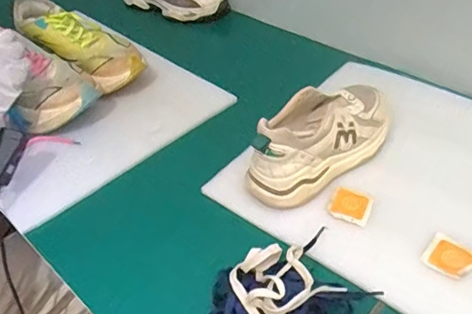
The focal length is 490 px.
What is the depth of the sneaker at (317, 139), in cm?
62.7
